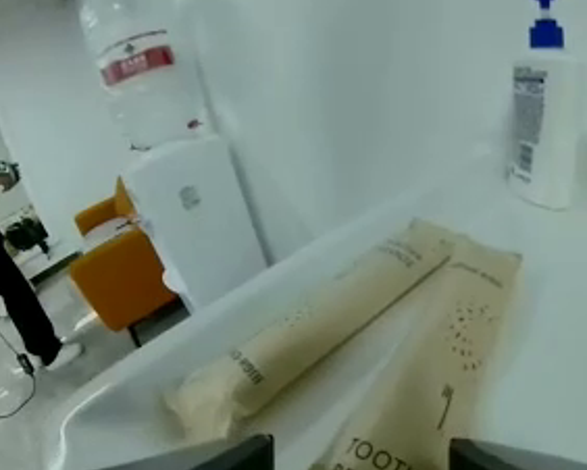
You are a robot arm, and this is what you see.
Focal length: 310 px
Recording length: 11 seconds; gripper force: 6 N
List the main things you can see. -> Two paper packets, pump bottle, water dispenser, orange chair, part of a person
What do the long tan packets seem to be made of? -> Brown paper
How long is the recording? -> The recording is 11 seconds long.
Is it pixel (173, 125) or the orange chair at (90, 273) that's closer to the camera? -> Pixel (173, 125)
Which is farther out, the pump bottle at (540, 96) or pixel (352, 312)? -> The pump bottle at (540, 96)
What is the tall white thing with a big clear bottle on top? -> It is a water dispenser.
